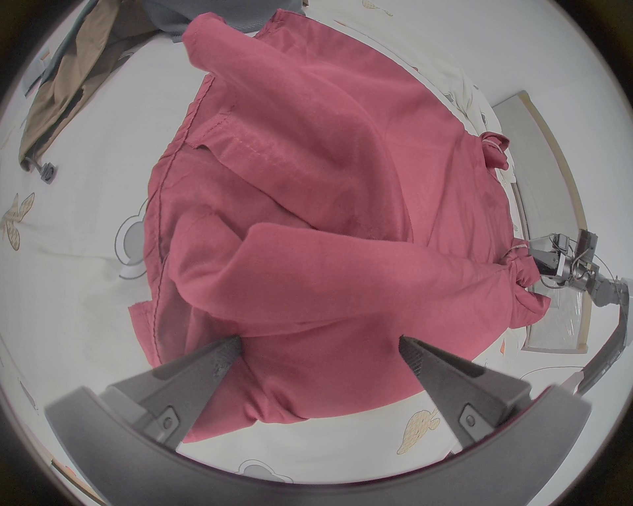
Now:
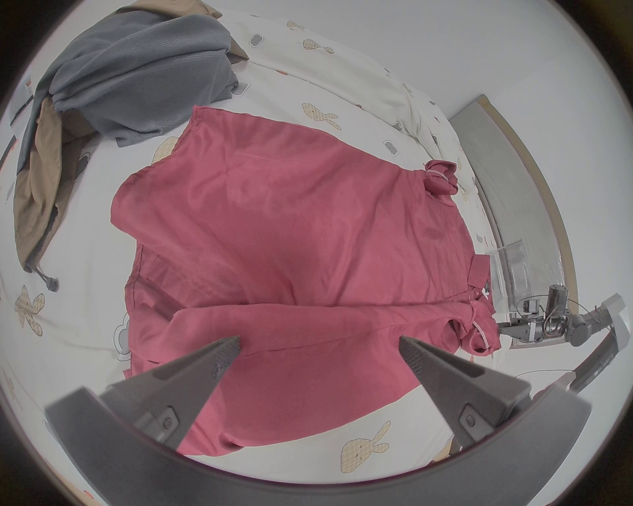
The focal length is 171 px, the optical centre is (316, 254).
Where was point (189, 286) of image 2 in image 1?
[265, 161]
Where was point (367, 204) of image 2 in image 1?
[448, 144]
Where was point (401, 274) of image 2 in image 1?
[473, 224]
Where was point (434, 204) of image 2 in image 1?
[488, 174]
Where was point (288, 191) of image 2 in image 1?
[381, 103]
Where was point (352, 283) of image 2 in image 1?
[443, 215]
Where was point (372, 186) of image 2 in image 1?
[448, 130]
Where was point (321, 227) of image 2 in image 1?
[415, 146]
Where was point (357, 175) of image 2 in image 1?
[436, 116]
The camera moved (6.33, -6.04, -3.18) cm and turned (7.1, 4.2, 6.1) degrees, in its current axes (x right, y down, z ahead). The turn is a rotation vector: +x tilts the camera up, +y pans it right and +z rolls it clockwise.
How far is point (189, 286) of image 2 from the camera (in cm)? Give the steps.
In image 1: (265, 161)
Lens distortion: too large to triangulate
Depth by eye ≈ 11.6 cm
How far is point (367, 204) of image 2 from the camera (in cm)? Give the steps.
In image 1: (448, 144)
Lens distortion: too large to triangulate
Depth by eye ≈ 20.3 cm
